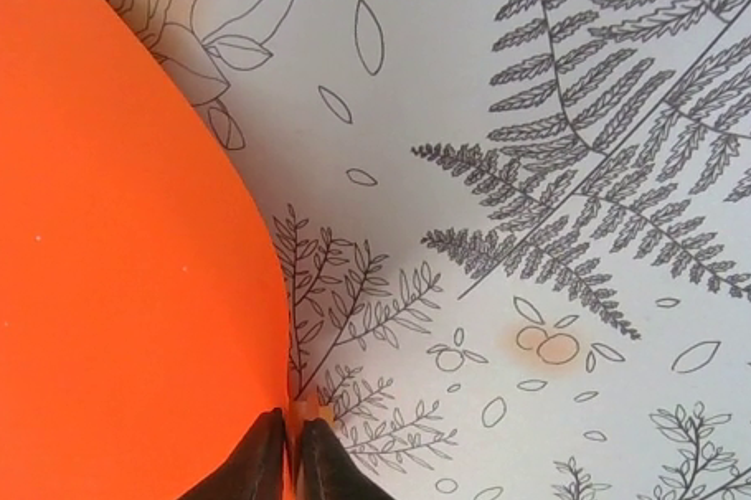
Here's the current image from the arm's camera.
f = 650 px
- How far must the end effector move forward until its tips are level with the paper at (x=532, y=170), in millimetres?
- 21 mm.
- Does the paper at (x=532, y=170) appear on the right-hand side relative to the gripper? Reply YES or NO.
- YES.
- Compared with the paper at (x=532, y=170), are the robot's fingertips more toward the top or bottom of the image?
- Bottom.
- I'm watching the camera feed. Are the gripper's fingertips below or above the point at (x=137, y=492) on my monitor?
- Above.
